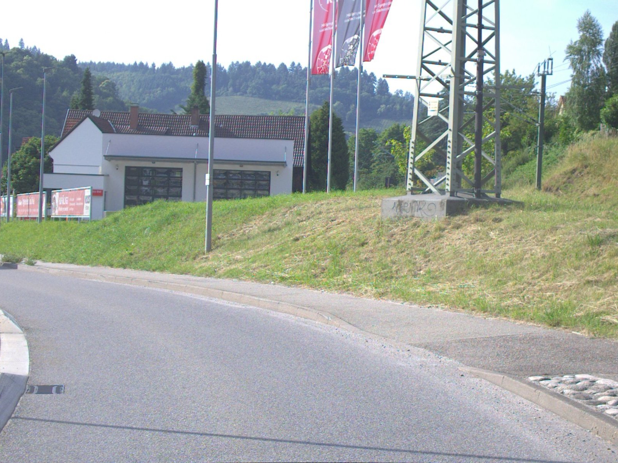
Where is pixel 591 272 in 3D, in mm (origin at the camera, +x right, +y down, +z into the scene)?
(3788, 554, 17759)

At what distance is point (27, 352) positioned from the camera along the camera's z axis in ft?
43.0

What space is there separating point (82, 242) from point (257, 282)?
16.4m

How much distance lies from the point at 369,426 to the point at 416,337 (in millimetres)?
6186

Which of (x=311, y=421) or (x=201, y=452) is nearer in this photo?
(x=201, y=452)

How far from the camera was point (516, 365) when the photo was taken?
39.2 ft

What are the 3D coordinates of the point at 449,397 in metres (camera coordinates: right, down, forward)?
(1.10, 1.30, 10.38)

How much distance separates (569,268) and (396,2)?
1971 cm

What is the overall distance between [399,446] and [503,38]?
59.6 feet

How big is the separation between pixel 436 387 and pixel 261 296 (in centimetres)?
1049

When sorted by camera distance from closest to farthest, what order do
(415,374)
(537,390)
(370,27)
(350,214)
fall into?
(537,390) < (415,374) < (350,214) < (370,27)

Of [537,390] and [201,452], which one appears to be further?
[537,390]

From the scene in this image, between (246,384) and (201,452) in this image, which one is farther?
(246,384)

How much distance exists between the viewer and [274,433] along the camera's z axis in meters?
8.56

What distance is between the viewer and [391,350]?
1382cm

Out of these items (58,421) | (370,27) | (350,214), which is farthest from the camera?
(370,27)

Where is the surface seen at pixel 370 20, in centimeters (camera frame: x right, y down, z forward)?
(181, -613, 3861)

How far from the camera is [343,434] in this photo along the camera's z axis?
8.71m

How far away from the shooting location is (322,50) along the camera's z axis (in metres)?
40.2

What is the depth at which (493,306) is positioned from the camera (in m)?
17.5

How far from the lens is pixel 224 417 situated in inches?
365

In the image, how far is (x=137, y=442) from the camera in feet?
27.3

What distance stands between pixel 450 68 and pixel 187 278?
638 centimetres
